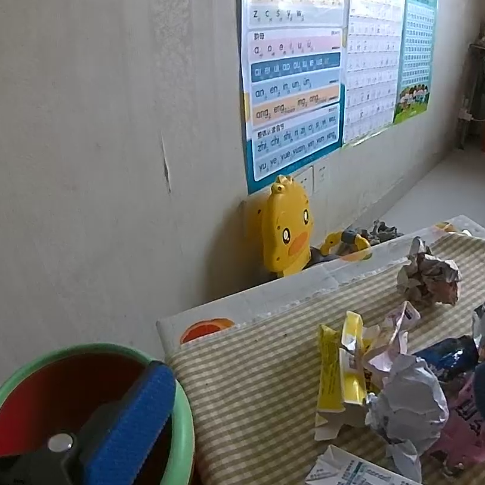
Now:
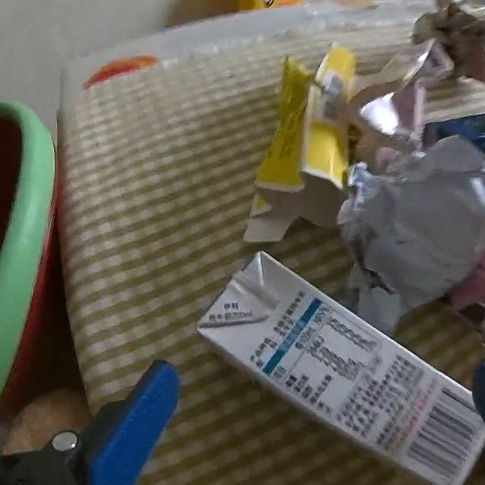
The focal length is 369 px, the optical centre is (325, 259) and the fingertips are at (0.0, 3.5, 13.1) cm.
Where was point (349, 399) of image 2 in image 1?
out of view
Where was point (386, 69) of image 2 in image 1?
[380, 333]
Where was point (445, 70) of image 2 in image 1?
[416, 319]
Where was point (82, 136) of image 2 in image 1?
[194, 378]
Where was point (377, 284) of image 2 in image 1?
[398, 442]
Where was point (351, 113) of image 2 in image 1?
[364, 363]
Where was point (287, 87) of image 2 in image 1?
[324, 347]
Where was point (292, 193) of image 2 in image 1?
[338, 413]
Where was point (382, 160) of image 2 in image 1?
[384, 387]
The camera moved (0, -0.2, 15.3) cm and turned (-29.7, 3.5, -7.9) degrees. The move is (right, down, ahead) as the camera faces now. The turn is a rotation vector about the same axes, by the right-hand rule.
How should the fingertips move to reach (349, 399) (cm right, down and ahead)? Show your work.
Same point in image 1: out of view, so can't triangulate
Depth by eye ≈ 11.4 cm
Right of the camera ≈ 0.8 cm
Down from the camera ≈ 4.6 cm
Offset = (right, down, depth) − fingertips = (0.8, 4.6, 11.4) − (0.0, 3.5, 13.1) = (0.8, 1.1, -1.7) cm
Between the fingers? yes
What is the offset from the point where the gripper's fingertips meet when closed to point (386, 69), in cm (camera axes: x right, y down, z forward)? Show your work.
Same point in image 1: (380, 333)
Lens distortion: too large to triangulate
Depth by eye ≈ 16.8 cm
Right of the camera ≈ 3.1 cm
Down from the camera ≈ -9.7 cm
Offset = (right, down, depth) − fingertips = (3.1, -9.7, 16.8) − (0.0, 3.5, 13.1) = (3.1, -13.2, 3.7) cm
Between the fingers? no
